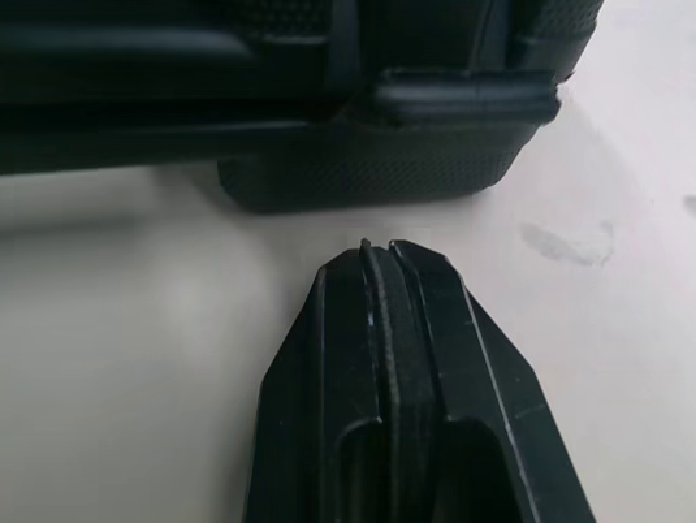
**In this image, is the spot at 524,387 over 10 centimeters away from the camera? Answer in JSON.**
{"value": false}

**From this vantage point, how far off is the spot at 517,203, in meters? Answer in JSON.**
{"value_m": 0.118}

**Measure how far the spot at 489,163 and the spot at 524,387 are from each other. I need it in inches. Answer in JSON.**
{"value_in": 2.1}

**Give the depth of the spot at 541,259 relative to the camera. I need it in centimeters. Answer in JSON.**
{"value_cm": 10.9}

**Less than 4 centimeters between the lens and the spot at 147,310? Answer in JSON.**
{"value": false}

